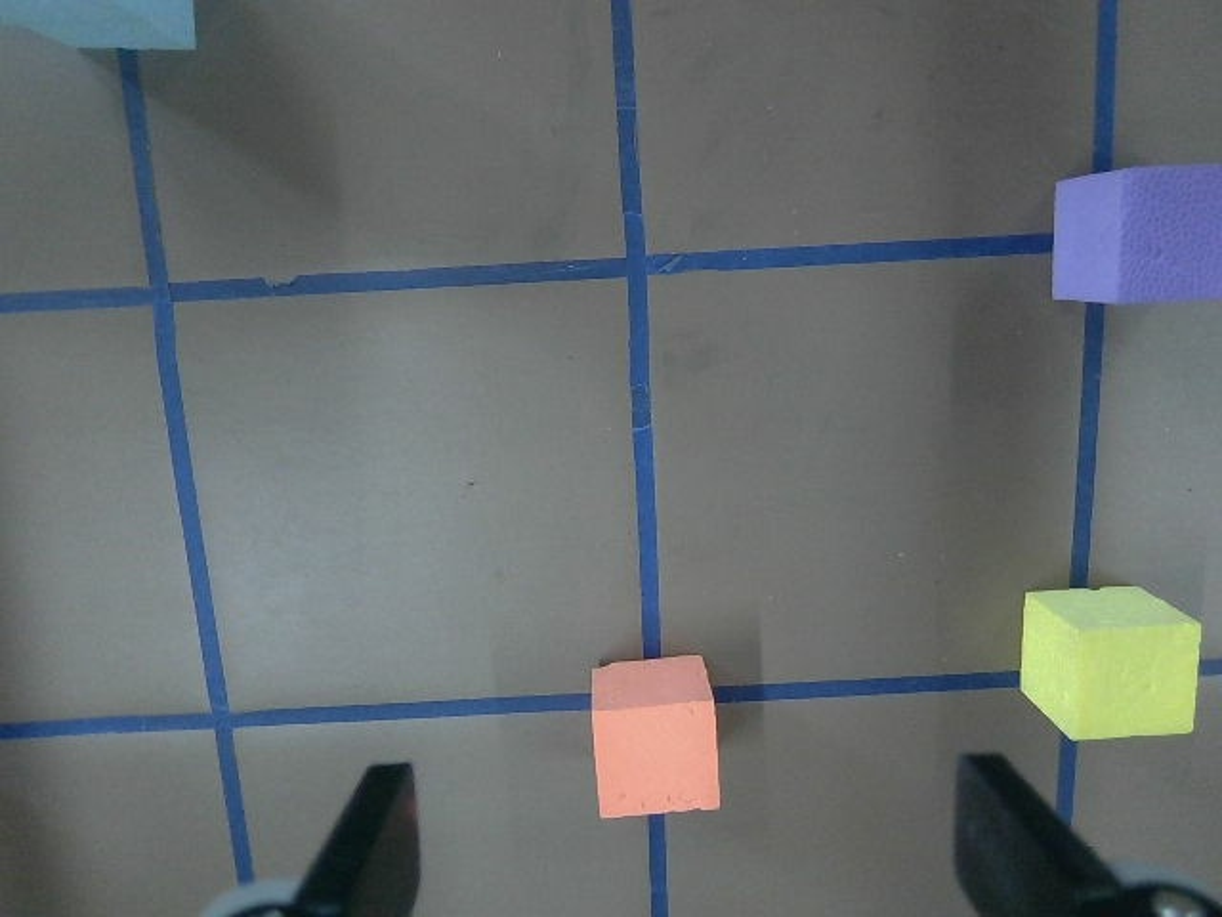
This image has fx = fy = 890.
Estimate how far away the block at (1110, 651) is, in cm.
46.6
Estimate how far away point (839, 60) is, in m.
0.43
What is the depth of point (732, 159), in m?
0.44
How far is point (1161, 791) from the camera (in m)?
0.51
